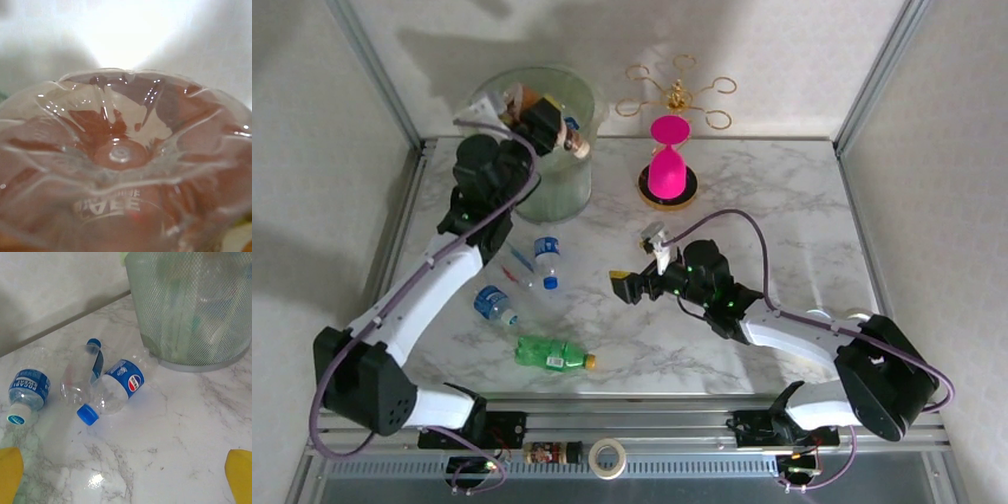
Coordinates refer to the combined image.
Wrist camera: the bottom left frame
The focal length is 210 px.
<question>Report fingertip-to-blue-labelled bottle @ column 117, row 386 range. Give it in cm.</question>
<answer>22.1 cm.</answer>
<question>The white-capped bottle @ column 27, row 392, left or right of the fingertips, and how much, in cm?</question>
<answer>Left: 15.8 cm.</answer>
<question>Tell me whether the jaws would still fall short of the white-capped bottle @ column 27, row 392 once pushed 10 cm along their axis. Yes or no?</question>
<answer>Yes.</answer>
